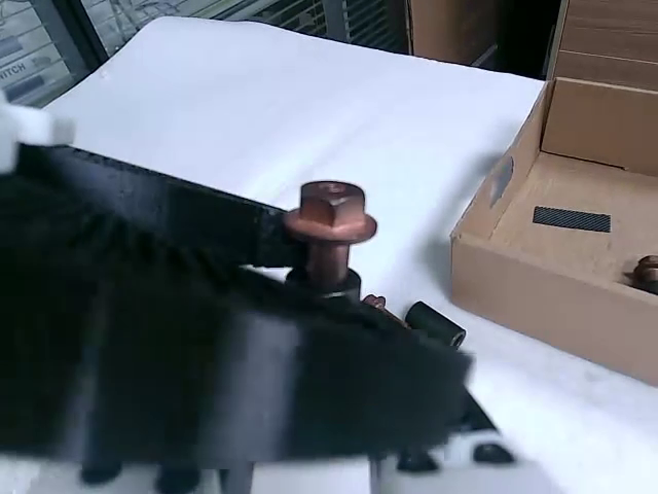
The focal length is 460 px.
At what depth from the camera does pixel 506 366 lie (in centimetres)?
27.8

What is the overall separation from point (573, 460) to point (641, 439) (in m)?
0.037

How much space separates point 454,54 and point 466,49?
0.196 feet

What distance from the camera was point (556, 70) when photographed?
1026 millimetres

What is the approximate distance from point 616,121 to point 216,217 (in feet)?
1.133

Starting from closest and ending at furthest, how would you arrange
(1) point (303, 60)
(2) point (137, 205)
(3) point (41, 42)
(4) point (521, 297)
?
(2) point (137, 205), (4) point (521, 297), (1) point (303, 60), (3) point (41, 42)

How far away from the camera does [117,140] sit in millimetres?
544

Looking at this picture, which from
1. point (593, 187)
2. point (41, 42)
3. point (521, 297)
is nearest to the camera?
point (521, 297)

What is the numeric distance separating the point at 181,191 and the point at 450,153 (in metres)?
0.353

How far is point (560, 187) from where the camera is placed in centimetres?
37.2

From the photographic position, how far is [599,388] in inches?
10.25

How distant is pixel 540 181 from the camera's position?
38.2 centimetres

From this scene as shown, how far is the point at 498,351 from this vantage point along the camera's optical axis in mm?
286

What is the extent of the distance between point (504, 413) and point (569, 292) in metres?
0.075

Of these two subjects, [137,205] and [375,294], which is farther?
[375,294]

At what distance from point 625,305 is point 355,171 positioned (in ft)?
0.858

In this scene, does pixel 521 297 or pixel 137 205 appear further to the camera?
pixel 521 297

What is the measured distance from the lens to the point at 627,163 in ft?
1.203

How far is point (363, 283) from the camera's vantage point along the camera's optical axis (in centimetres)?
34.0

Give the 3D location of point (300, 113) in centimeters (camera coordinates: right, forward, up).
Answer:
(-4.3, 52.7, 15.2)

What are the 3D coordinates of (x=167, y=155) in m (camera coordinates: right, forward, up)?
(-0.187, 0.506, 0.099)

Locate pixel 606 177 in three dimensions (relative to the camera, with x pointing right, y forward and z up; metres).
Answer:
(0.213, 0.371, 0.056)
